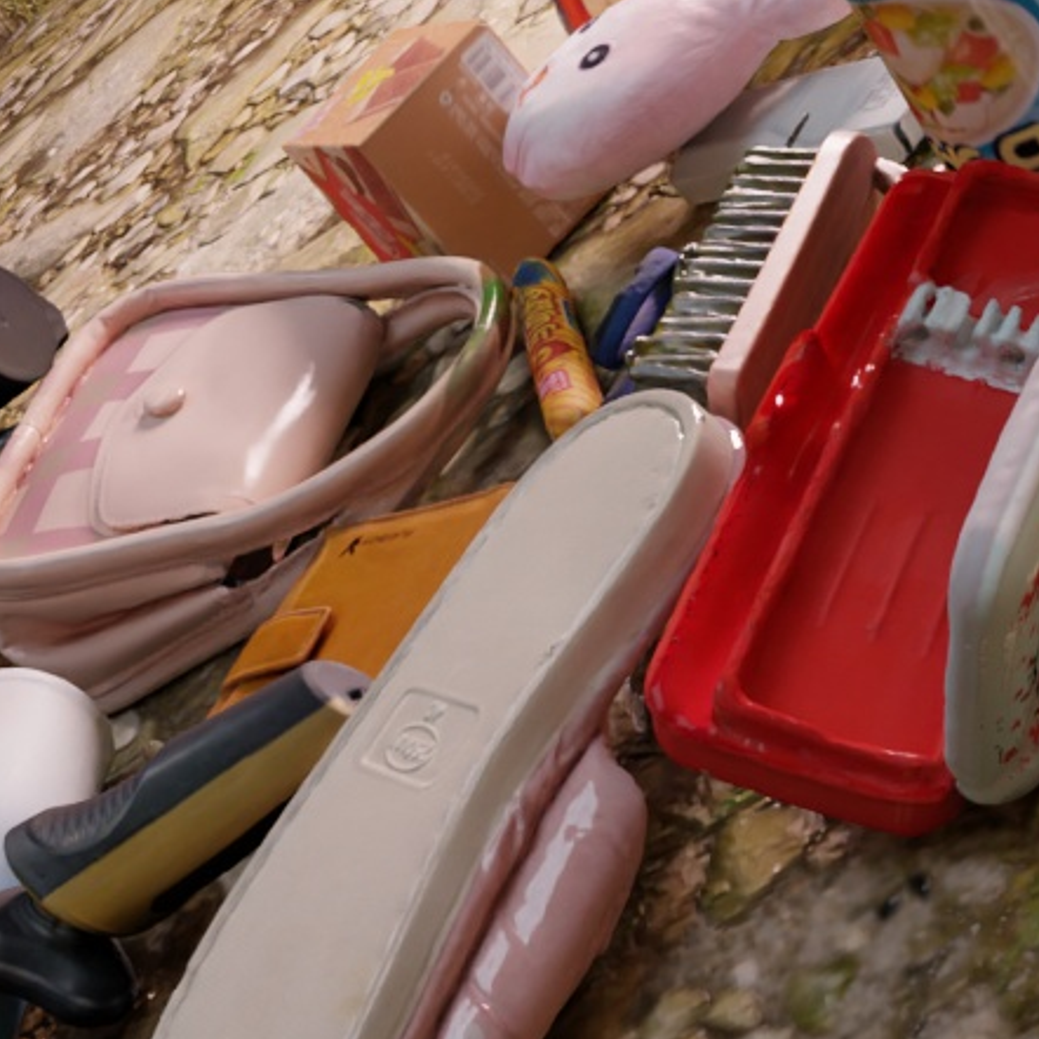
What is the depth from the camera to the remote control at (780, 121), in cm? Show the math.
Opposite edges: (669, 175), (915, 120)
Actual span across the view ~ 9.0 cm
Span in the image = sqrt((915 - 669)**2 + (175 - 120)**2) = 252 px
Focal length ~ 2160 px
Distance = focal length * actual span / span in the image = 2160 * 9.0 / 252 = 77.1 cm
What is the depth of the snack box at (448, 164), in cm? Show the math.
Opposite edges: (370, 53), (546, 258)
Actual span across the view ~ 11.4 cm
Span in the image = sqrt((546 - 370)**2 + (258 - 53)**2) = 270 px
Distance = focal length * actual span / span in the image = 2160 * 11.4 / 270 = 91.2 cm
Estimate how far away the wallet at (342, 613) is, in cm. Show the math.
Opposite edges: (214, 709), (508, 487)
Actual span across the view ~ 12.0 cm
Span in the image = sqrt((508 - 214)**2 + (709 - 487)**2) = 368 px
Distance = focal length * actual span / span in the image = 2160 * 12.0 / 368 = 70.4 cm
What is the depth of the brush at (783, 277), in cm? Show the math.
Opposite edges: (845, 133), (680, 392)
Actual span across the view ~ 9.0 cm
Span in the image = sqrt((845 - 680)**2 + (392 - 133)**2) = 307 px
Distance = focal length * actual span / span in the image = 2160 * 9.0 / 307 = 63.3 cm
